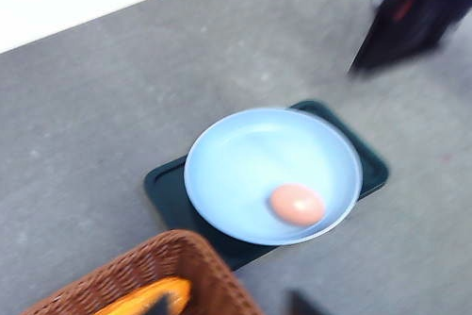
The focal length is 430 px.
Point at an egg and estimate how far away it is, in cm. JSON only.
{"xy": [295, 203], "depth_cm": 46.8}
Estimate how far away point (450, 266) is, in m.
0.462
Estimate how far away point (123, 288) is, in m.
0.411
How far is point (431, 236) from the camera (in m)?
0.483
